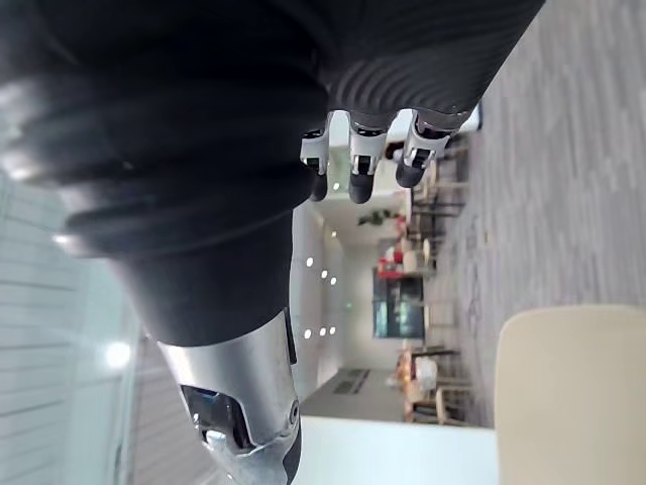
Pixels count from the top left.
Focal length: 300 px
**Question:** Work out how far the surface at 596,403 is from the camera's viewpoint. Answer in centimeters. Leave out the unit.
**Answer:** 38.0

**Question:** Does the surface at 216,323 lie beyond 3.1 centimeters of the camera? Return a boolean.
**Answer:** true

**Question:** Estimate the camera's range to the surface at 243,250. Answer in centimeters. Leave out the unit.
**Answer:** 6.2

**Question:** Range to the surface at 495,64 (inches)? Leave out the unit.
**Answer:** 3.2

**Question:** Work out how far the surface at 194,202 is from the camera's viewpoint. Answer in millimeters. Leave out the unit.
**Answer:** 53

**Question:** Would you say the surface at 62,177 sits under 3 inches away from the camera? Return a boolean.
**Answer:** true

